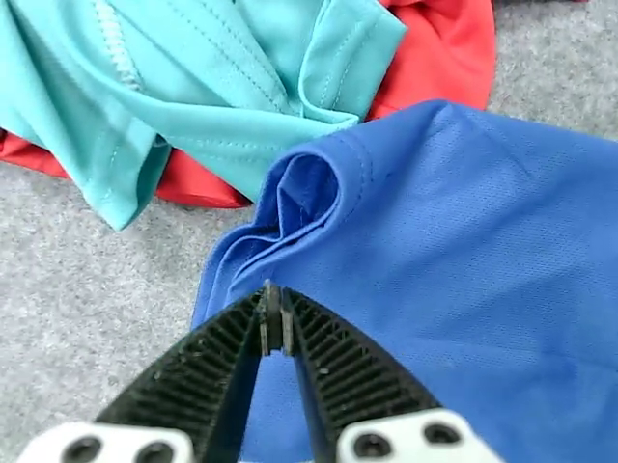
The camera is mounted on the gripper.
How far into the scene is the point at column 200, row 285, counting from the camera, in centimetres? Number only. 19
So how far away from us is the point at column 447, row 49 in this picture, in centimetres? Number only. 18
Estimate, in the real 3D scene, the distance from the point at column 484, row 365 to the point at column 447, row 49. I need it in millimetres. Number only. 135
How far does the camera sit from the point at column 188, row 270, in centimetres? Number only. 19
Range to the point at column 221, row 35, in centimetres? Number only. 13
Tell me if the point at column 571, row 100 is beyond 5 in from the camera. yes
